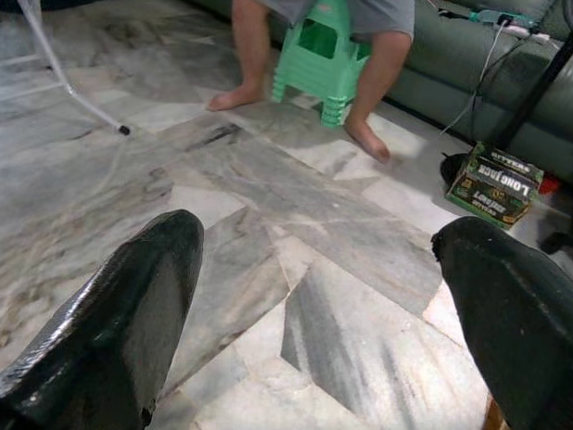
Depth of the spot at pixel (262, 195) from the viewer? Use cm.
approximately 113.1 centimeters
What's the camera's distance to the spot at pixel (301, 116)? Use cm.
approximately 145.0 centimeters
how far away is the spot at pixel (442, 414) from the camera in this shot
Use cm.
approximately 77.0 centimeters
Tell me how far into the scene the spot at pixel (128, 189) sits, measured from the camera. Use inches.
approximately 42.4 inches
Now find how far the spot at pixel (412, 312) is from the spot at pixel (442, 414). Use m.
approximately 0.229 meters
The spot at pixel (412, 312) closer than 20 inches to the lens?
no
